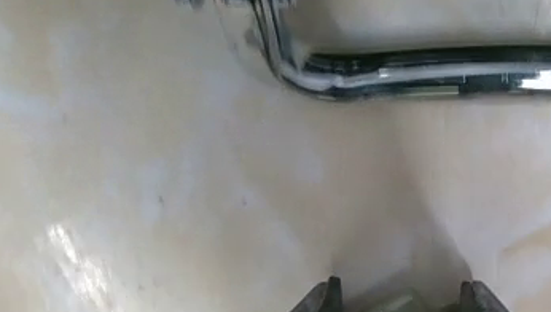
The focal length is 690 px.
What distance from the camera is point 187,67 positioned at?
0.146 metres

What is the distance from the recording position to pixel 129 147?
152 millimetres

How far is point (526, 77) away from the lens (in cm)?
12.4

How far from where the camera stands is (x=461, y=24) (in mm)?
132

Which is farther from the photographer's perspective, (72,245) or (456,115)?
(72,245)

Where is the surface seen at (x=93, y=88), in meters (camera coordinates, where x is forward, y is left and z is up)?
(0.151, 0.036, 0.013)

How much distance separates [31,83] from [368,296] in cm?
8.2

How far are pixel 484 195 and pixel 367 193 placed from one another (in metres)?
0.025

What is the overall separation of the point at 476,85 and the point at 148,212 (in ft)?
0.243

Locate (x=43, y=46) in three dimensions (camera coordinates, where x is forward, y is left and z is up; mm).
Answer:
(151, 45, 21)

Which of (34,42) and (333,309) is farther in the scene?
(34,42)

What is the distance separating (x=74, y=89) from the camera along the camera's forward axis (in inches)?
5.97

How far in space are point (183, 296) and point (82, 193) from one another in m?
0.031

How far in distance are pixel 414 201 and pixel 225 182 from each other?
0.040m

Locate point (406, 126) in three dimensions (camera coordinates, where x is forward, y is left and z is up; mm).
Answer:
(141, -27, 6)

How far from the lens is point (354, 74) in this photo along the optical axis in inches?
5.20

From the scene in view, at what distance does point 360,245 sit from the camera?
0.484ft

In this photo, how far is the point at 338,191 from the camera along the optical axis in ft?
0.479

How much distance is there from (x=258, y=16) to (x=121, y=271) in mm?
70

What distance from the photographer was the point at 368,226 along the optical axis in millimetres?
146

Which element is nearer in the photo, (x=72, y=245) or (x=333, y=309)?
(x=333, y=309)
